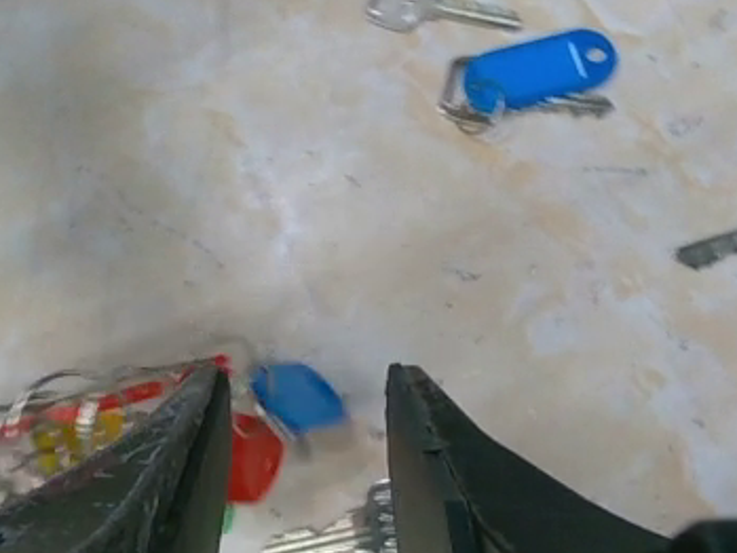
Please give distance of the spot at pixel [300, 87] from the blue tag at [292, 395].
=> 0.106 metres.
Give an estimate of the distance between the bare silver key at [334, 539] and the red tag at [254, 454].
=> 0.033 metres.
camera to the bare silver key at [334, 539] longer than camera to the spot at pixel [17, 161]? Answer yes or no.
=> No.
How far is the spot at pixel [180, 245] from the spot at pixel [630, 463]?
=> 0.153 metres.
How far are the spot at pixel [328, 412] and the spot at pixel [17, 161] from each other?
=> 0.148 metres.
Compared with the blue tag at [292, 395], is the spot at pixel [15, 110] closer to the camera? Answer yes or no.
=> No.
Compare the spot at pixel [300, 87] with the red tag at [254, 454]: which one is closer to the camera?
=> The red tag at [254, 454].
